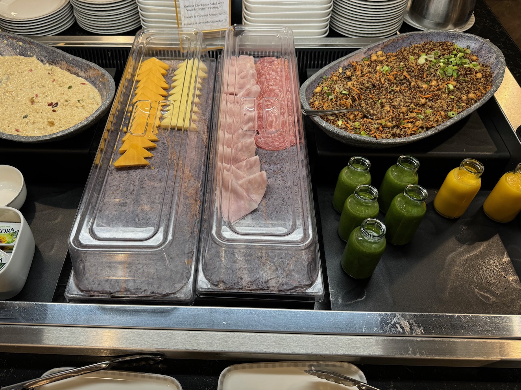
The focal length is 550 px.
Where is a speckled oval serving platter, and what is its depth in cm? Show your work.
Position in the image: (395, 45)
Opposite edges: (303, 107), (501, 52)
Size in the image = √((501 − 303)² + (107 − 52)²) = 205 px
Physical size ≈ 38.6 cm
Distance from the camera = focal length × physical size ÷ size in the image = 550 × 38.6 ÷ 205 = 103.6 cm
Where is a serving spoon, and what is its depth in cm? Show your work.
Position in the image: (333, 111)
Opposite edges: (302, 112), (373, 117)
Size in the image = √((373 − 302)² + (117 − 112)²) = 71 px
Physical size ≈ 12.4 cm
Distance from the camera = focal length × physical size ÷ size in the image = 550 × 12.4 ÷ 71 = 96.1 cm
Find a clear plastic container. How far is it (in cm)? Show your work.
Position in the image: (237, 185)
Opposite edges: (256, 28), (261, 296)
Size in the image = √((261 − 256)² + (296 − 28)²) = 268 px
Physical size ≈ 43.0 cm
Distance from the camera = focal length × physical size ÷ size in the image = 550 × 43.0 ÷ 268 = 88.2 cm
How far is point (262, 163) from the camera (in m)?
0.918
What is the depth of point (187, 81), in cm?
104.7
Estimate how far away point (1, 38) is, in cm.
112.4
